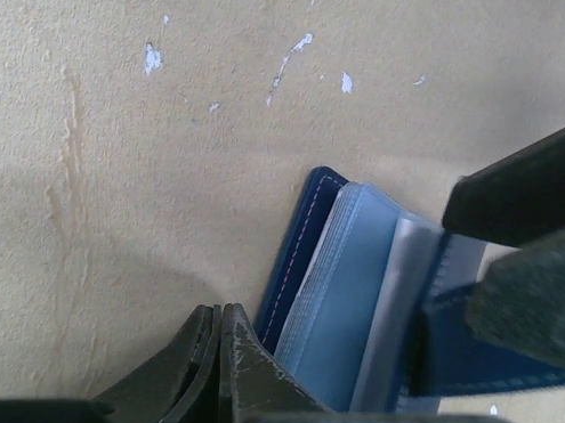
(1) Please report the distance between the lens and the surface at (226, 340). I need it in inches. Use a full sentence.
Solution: The depth of the surface at (226, 340) is 4.2 in.
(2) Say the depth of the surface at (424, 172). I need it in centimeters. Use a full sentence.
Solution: Looking through the camera, the surface at (424, 172) is about 20.0 cm away.
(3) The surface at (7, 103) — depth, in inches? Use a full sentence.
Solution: The surface at (7, 103) lies at roughly 4.7 in from the camera.
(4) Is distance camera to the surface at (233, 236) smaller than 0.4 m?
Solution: yep
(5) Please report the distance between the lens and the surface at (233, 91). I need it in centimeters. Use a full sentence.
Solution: The distance from the camera to the surface at (233, 91) is 15.4 cm.
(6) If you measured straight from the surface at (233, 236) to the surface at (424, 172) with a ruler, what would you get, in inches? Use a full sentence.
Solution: The straight-line distance between the surface at (233, 236) and the surface at (424, 172) is 3.5 in.
